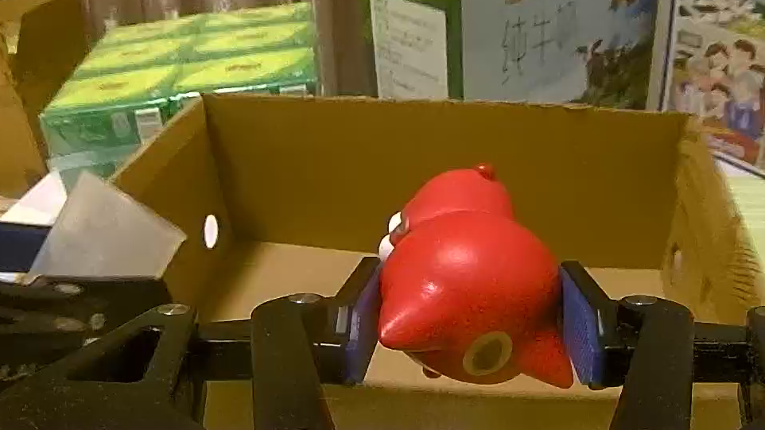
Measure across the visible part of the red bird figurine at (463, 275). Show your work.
True size ≈ 3.8 cm
Endpoints: (381, 275), (559, 277)
Size in the image = sqrt((559 - 381)^2 + (277 - 275)^2) = 178 px
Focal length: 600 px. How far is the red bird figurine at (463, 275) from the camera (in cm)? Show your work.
Distance from the camera = focal length * true size / size in the image = 600 * 3.8 / 178 = 12.8 cm
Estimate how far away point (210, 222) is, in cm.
40.2
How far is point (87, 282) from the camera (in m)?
0.132
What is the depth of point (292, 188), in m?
0.412
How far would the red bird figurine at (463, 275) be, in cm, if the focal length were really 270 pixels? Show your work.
Distance from the camera = focal length * true size / size in the image = 270 * 3.8 / 178 = 5.8 cm
